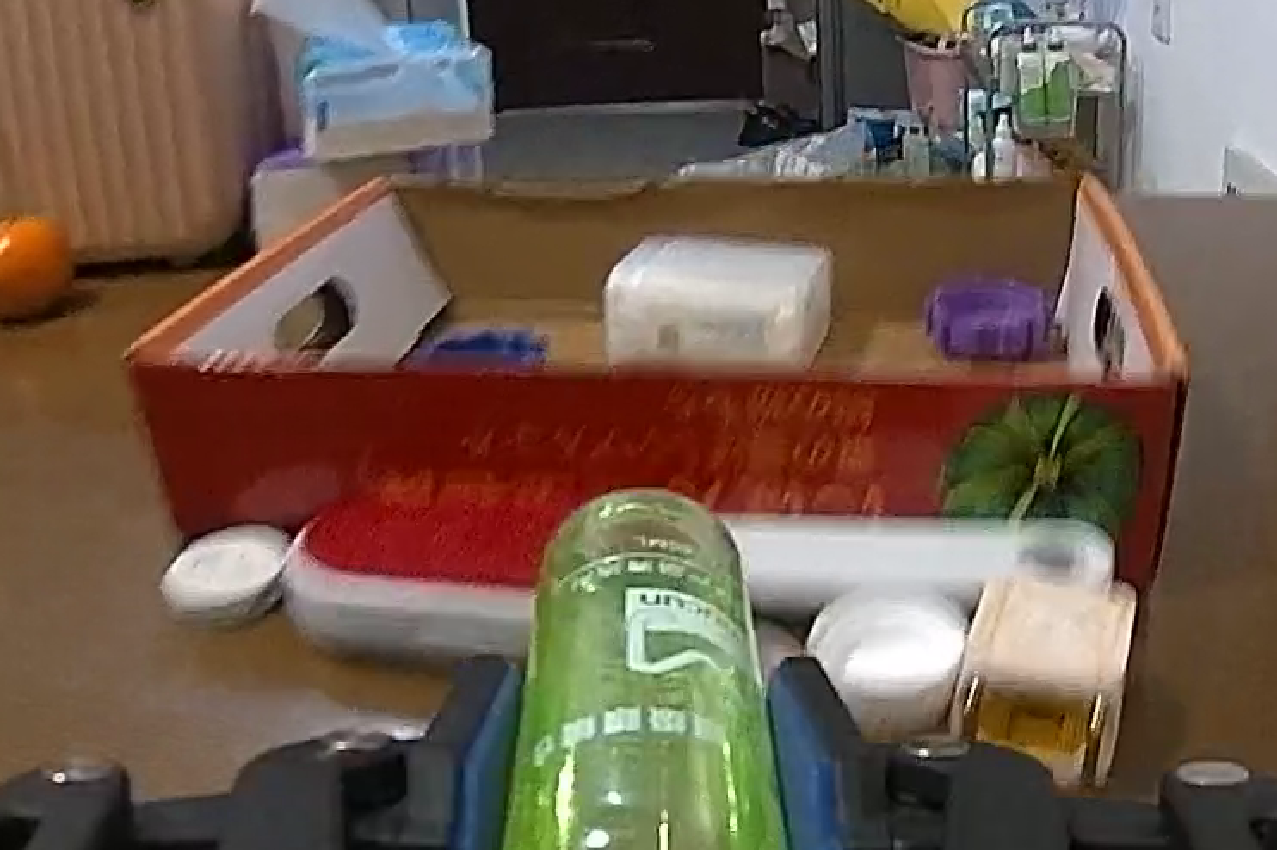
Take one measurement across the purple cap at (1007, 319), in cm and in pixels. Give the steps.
Real size ≈ 5.3 cm
Edge pixels: (925, 319), (1052, 319)
Apparent size = 1052 − 925 = 127 px
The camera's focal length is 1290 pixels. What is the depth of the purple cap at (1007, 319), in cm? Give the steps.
Depth = focal length × real size / apparent size = 1290 × 5.3 / 127 = 53.8 cm
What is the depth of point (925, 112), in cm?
283.3
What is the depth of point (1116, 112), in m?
2.056
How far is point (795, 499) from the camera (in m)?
0.361
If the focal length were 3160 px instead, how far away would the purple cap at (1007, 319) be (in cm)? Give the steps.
Depth = focal length × real size / apparent size = 3160 × 5.3 / 127 = 131.9 cm
